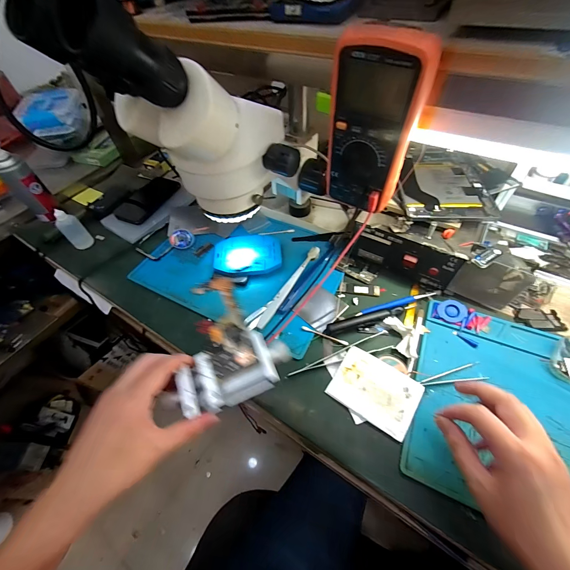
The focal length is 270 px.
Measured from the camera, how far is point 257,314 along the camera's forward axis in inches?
16.72

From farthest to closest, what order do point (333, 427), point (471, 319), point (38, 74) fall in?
point (38, 74), point (471, 319), point (333, 427)

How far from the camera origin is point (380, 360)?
36.5 cm

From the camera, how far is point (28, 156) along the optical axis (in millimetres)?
664

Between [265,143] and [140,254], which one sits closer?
[265,143]

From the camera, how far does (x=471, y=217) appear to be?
0.380 m

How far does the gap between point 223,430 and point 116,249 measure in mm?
767

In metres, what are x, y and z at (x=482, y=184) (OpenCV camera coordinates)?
(0.306, -0.155, 0.423)

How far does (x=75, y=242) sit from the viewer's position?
0.541 m

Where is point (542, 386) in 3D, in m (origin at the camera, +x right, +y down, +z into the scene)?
(0.325, 0.129, 0.344)

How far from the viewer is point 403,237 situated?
0.404 m

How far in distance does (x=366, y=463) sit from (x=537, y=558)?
0.146 m

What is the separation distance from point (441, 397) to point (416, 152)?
408 millimetres

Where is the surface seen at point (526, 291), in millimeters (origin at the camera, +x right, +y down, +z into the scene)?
(374, 10, 423)

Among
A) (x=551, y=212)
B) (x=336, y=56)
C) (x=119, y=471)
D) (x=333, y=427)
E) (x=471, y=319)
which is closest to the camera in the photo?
(x=119, y=471)

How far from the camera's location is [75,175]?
2.252ft

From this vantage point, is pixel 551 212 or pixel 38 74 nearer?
pixel 551 212

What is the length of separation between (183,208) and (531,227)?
0.689 m

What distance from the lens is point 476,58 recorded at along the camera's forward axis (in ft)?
0.780

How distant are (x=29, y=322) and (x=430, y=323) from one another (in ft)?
3.174

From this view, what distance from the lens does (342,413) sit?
34.1 centimetres

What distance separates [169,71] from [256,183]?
0.460 feet
